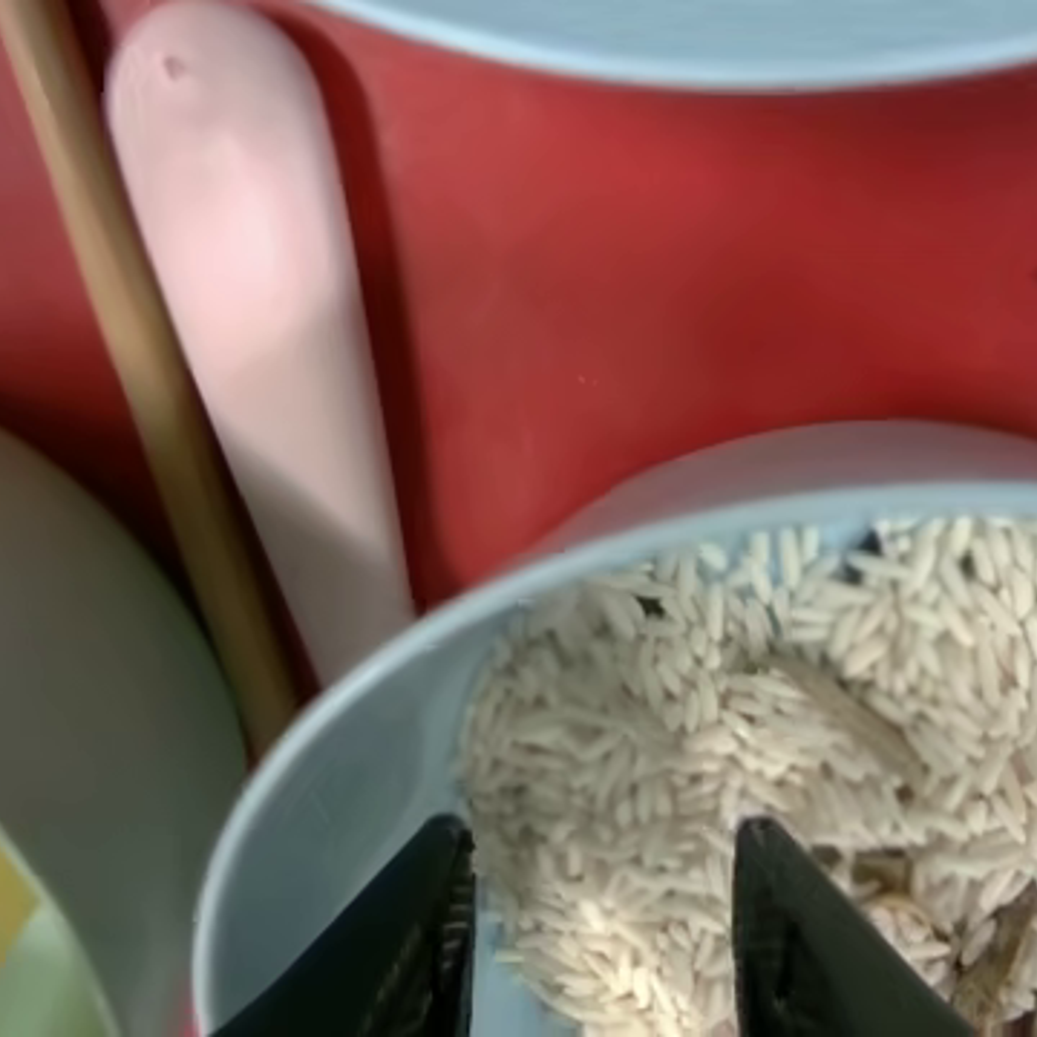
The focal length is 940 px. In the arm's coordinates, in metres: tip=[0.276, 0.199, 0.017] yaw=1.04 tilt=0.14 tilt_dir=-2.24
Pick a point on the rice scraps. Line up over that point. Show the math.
Rice scraps: at (957, 724)
Going straight down, the gripper lands at: (619, 760)
Offset right in the image ≈ 0.038 m
Offset up in the image ≈ 0.007 m
Image right, in the arm's axes = (cos(yaw), sin(yaw)) = (cos(1.04), sin(1.04)) = (0.506, 0.862)
Image up, in the arm's axes = (-sin(yaw), cos(yaw)) = (-0.862, 0.506)
Move = offset right * image right + offset up * image up = 0.038 * (0.506, 0.862) + 0.007 * (-0.862, 0.506) = (0.013, 0.036) m
Goal = tip + move = (0.276, 0.199) + (0.013, 0.036) = (0.289, 0.235) m
Distance to move = sqrt(0.013^2 + 0.036^2) = 0.038 m
Lined up already (within 0.02 m)? 0.038 >= 0.02, so no
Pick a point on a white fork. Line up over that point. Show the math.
White fork: at (269, 347)
Going straight down, the gripper lands at: (619, 760)
Offset right in the image ≈ -0.037 m
Offset up in the image ≈ 0.047 m
Image right, in the arm's axes = (cos(yaw), sin(yaw)) = (cos(1.04), sin(1.04)) = (0.506, 0.862)
Image up, in the arm's axes = (-sin(yaw), cos(yaw)) = (-0.862, 0.506)
Move = offset right * image right + offset up * image up = -0.037 * (0.506, 0.862) + 0.047 * (-0.862, 0.506) = (-0.059, -0.008) m
Goal = tip + move = (0.276, 0.199) + (-0.059, -0.008) = (0.217, 0.191) m
Distance to move = sqrt((-0.059)^2 + (-0.008)^2) = 0.060 m
Lined up already (within 0.02 m)? 0.060 >= 0.02, so no
